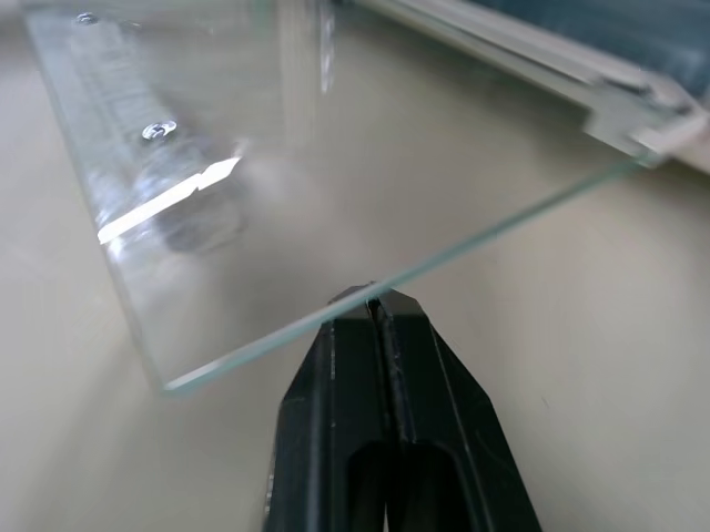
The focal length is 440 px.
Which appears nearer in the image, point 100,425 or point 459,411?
point 459,411

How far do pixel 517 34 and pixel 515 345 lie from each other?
0.371ft

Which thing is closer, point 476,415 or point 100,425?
point 476,415

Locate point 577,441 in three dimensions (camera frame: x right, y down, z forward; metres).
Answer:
(0.052, 0.041, 0.099)

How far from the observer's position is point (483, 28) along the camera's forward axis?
0.544 ft

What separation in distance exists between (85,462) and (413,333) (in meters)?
0.082

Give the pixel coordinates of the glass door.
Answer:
(332, 166)

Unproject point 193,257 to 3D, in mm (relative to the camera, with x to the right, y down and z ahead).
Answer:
(-45, -2, 125)

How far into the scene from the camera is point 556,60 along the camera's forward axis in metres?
0.144

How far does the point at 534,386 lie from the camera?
4.28 inches

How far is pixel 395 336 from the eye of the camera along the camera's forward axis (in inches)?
2.79

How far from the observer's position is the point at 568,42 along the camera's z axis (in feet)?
0.481

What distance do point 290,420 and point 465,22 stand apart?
17.0cm

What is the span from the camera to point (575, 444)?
0.099 metres

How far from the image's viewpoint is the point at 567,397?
0.106 meters

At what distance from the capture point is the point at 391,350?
69mm

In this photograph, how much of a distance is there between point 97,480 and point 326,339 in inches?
2.63
